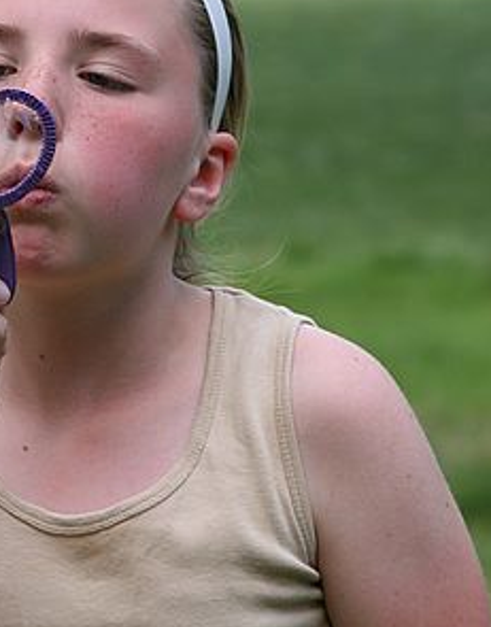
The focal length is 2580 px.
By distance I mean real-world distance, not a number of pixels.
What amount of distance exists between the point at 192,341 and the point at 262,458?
151 mm

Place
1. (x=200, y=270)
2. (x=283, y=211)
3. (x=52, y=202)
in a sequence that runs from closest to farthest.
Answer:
1. (x=52, y=202)
2. (x=200, y=270)
3. (x=283, y=211)

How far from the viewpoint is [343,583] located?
84.3 inches

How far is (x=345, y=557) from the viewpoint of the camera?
213cm

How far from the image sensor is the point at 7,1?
212cm

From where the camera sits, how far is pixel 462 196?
43.4ft

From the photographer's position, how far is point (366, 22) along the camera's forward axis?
24.6 m

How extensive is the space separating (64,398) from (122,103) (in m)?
0.27

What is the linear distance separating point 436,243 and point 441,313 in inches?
81.5

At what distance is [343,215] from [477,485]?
572 cm

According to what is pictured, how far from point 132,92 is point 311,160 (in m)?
12.3

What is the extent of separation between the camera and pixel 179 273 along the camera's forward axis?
7.73 ft

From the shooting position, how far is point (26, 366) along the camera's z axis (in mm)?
2205

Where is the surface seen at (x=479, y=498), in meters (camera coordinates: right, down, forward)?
(0.60, 0.48, 6.73)

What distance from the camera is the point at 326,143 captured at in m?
15.2

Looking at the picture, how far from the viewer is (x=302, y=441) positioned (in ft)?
7.09

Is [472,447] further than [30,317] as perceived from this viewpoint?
Yes

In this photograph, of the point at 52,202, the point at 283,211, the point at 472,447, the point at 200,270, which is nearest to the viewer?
the point at 52,202

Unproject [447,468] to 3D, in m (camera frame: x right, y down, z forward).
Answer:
(0.53, 0.41, 6.86)

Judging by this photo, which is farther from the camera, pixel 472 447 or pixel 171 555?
pixel 472 447

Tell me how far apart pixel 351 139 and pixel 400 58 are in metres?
5.45

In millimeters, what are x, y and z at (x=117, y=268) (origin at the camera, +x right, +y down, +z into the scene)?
(-105, -37, 2129)
